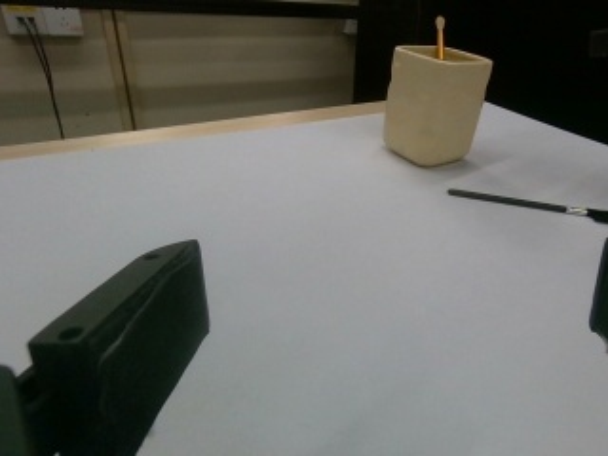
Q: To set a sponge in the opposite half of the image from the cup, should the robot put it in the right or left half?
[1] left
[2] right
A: [1]
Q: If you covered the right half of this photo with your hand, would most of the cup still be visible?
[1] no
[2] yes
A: [1]
